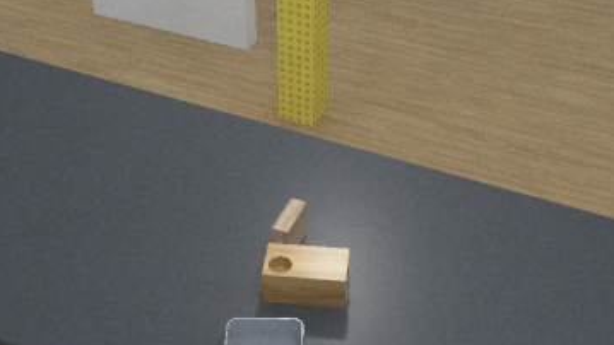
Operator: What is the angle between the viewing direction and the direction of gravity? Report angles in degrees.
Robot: 53°
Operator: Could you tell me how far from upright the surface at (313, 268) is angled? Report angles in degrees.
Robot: 89°
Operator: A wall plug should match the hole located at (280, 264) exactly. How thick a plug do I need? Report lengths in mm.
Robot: 30 mm
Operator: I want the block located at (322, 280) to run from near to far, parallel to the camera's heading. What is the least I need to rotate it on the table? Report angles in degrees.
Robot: 84°
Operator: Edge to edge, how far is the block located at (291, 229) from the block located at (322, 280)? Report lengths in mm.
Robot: 13 mm
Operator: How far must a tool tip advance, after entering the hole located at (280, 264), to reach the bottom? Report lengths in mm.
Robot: 17 mm
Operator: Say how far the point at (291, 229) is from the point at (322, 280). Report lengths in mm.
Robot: 99 mm
